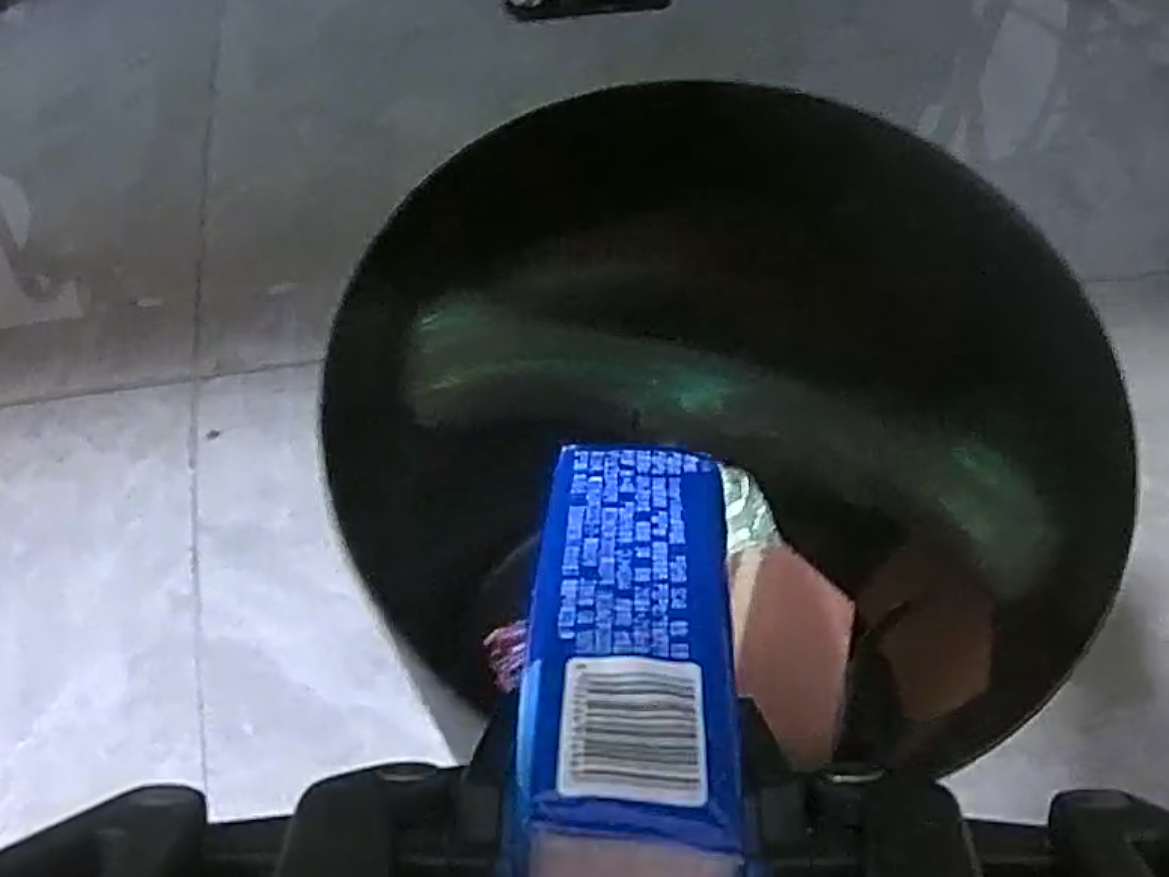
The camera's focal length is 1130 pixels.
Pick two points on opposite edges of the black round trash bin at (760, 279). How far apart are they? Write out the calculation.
True size ≈ 22.1 cm
Opposite edges: (328, 356), (1135, 470)
Size in pixels = √((1135 − 328)² + (470 − 356)²) = 815 px
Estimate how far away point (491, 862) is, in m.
0.094
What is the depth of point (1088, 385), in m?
0.309
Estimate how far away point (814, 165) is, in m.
0.356
